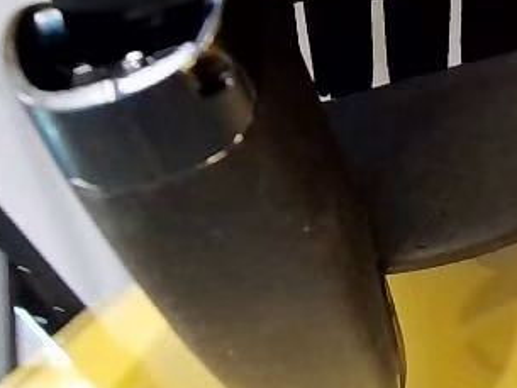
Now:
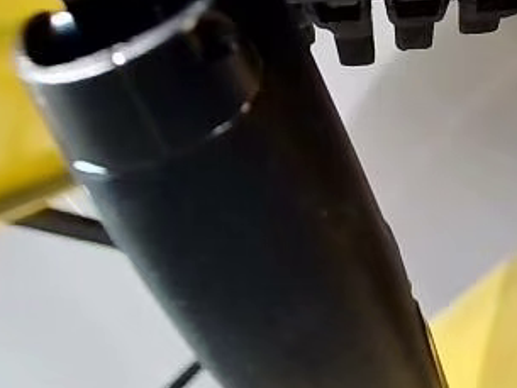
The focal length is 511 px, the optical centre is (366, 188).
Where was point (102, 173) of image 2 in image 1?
on the gripper
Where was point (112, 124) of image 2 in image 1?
on the gripper
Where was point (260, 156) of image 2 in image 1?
on the gripper
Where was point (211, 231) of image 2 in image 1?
on the gripper
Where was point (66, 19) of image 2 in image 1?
on the gripper
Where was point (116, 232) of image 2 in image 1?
on the gripper
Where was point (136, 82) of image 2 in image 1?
on the gripper
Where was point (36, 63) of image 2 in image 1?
on the gripper
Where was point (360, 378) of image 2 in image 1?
on the gripper
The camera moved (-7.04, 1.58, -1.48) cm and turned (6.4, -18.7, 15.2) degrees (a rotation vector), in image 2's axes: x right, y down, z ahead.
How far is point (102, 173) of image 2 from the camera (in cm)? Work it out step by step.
Match in image 1: it moves with the camera, so can't triangulate
Depth ≈ 5.4 cm
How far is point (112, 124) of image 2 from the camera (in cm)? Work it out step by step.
Match in image 1: it moves with the camera, so can't triangulate
Depth ≈ 5.1 cm
